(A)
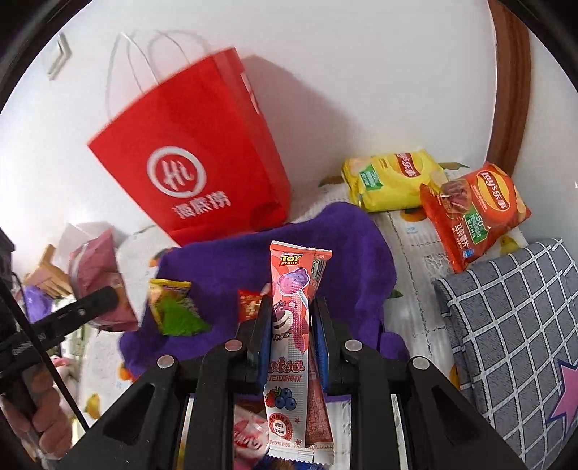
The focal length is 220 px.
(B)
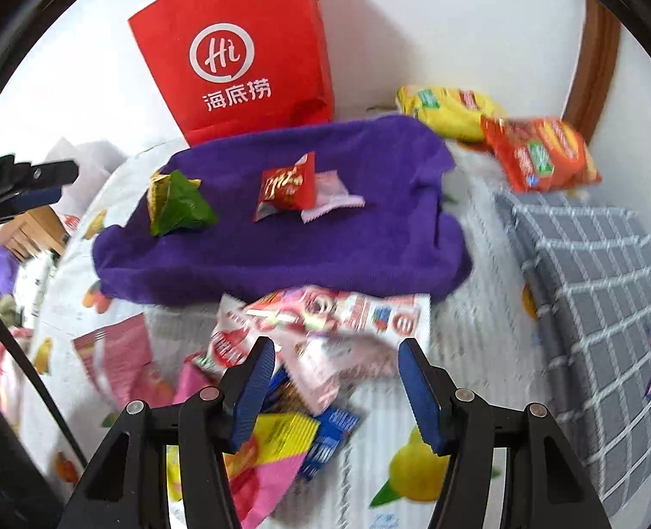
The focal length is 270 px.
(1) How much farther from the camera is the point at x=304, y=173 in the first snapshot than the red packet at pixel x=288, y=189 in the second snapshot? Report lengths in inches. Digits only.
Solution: 7.3
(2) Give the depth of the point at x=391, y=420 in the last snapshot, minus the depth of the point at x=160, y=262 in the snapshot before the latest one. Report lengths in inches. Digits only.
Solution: -7.6
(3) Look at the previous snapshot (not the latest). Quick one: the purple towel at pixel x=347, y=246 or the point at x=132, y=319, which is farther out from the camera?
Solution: purple towel at pixel x=347, y=246
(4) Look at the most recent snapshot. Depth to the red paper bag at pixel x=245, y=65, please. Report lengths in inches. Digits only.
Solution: 9.4
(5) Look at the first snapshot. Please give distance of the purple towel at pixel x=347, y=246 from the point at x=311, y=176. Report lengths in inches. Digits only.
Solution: 7.7
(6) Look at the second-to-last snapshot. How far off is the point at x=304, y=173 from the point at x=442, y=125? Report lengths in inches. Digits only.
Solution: 11.5
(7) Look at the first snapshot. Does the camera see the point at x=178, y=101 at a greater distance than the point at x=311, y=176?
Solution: No
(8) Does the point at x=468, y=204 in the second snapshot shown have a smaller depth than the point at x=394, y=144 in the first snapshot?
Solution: Yes
